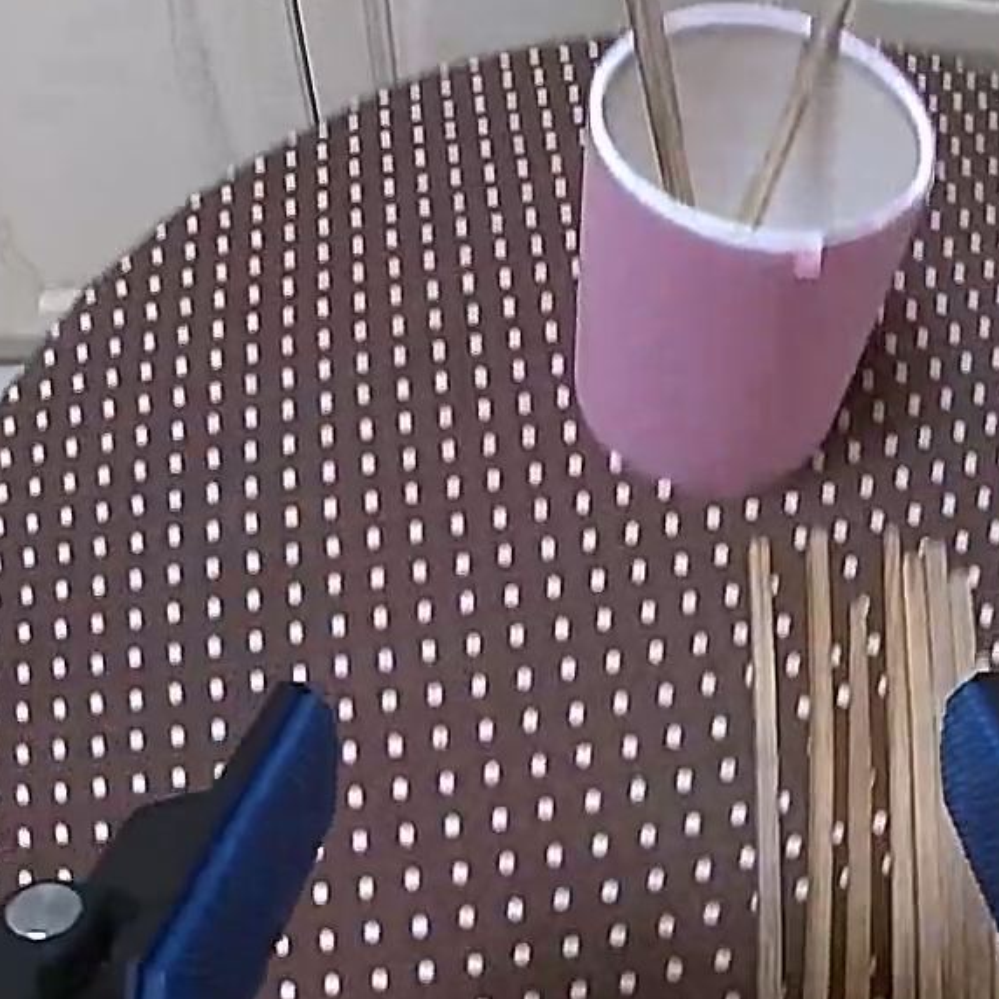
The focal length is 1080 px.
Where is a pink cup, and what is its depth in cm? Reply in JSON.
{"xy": [723, 337], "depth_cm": 24.4}
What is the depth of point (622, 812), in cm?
25.6
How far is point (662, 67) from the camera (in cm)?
24.7
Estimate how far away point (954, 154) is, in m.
0.39
